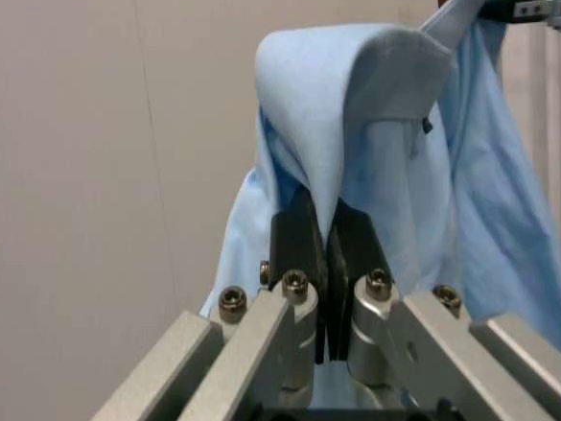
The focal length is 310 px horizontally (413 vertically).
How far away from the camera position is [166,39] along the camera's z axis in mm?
582

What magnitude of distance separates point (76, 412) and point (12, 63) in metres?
0.44

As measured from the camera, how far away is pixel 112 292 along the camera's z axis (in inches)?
21.93

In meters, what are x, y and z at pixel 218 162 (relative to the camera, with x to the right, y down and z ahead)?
(-0.127, -0.074, 0.636)

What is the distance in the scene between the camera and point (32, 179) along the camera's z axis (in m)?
0.49

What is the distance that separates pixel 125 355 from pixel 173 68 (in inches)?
16.16

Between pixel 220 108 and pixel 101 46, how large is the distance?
219 millimetres

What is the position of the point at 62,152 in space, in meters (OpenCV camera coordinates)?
(-0.358, -0.071, 0.510)

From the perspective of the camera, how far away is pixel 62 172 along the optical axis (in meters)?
0.51

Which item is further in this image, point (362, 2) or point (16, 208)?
point (362, 2)

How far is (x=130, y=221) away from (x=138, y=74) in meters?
0.20

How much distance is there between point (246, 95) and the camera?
2.168 feet

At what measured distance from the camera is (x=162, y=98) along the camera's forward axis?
0.58m

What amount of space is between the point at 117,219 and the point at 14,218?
0.14 m

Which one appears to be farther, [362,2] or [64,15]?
[362,2]

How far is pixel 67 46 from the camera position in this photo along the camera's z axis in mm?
509

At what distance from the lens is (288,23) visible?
0.70 metres

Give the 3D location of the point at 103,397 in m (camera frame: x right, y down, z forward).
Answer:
(-0.316, 0.250, 0.555)

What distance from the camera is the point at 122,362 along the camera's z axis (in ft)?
1.87

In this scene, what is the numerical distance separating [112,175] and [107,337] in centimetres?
21.6
